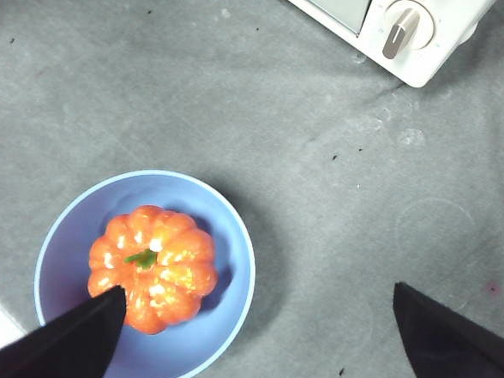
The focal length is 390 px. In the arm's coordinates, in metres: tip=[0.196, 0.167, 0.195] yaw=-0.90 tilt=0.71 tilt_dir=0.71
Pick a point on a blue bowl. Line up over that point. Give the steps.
Blue bowl: pixel (148, 363)
Spot straight below the gripper: (267, 320)
Error right in the image ≈ -0.076 m
Error up in the image ≈ -0.028 m
Image right, in the arm's axes = (cos(yaw), sin(yaw)) = (cos(-0.90), sin(-0.90)) = (0.622, -0.783)
Image up, in the arm's axes = (-sin(yaw), cos(yaw)) = (0.783, 0.622)
Move = error right · image right + error up · image up = -0.076 · (0.622, -0.783) + (-0.028) · (0.783, 0.622) = (-0.069, 0.042) m
Target = tip + move = (0.196, 0.167) + (-0.069, 0.042) = (0.127, 0.209) m
Distance to move = √((-0.069)² + 0.042²) = 0.081 m
Lined up before moving (within 0.02 m)? 0.081 ≥ 0.02, so no
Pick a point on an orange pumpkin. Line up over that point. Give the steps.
Orange pumpkin: pixel (153, 251)
Spot straight below the gripper: (267, 320)
Error right in the image ≈ -0.071 m
Error up in the image ≈ 0.038 m
Image right, in the arm's axes = (cos(yaw), sin(yaw)) = (cos(-0.90), sin(-0.90)) = (0.622, -0.783)
Image up, in the arm's axes = (-sin(yaw), cos(yaw)) = (0.783, 0.622)
Move = error right · image right + error up · image up = -0.071 · (0.622, -0.783) + 0.038 · (0.783, 0.622) = (-0.014, 0.079) m
Target = tip + move = (0.196, 0.167) + (-0.014, 0.079) = (0.182, 0.246) m
Distance to move = √((-0.014)² + 0.079²) = 0.080 m
Lined up before moving (within 0.02 m)? 0.080 ≥ 0.02, so no
